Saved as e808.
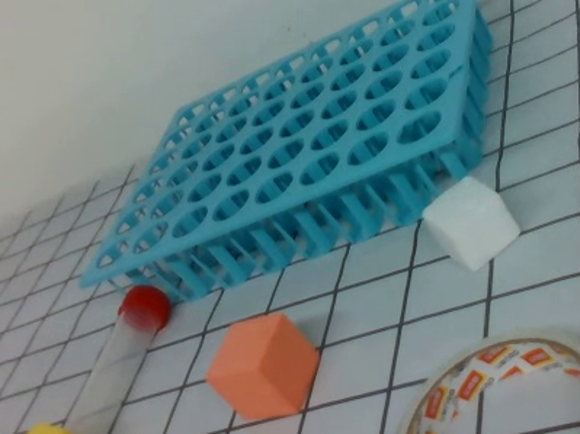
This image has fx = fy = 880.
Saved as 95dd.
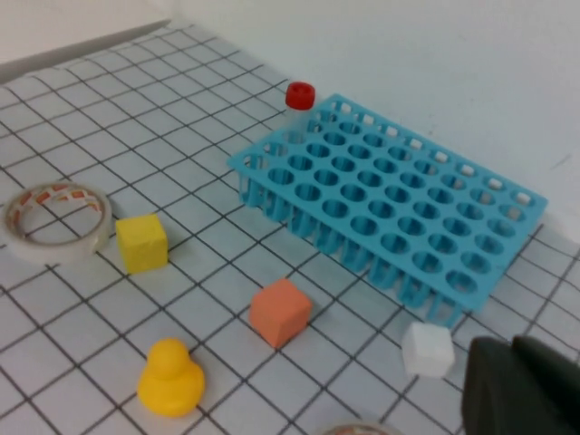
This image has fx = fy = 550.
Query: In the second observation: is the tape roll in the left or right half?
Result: left
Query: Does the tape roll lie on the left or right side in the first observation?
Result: right
